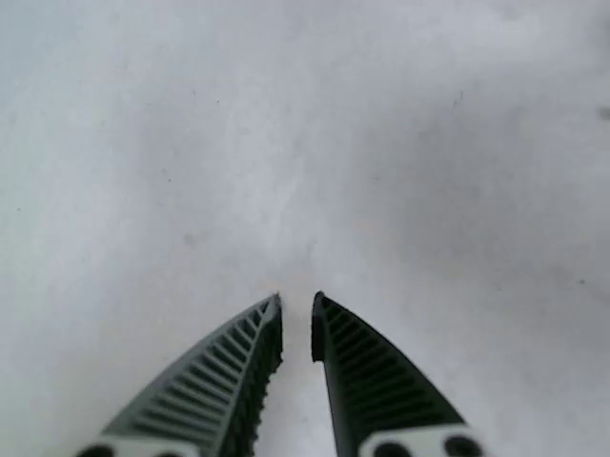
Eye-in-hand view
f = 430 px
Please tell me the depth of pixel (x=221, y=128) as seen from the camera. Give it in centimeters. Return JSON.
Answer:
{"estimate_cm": 18.5}
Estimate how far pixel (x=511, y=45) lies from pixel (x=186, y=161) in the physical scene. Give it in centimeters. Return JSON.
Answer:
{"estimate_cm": 13.7}
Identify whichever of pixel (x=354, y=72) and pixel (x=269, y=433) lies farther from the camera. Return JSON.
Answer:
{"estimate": "pixel (x=354, y=72)"}
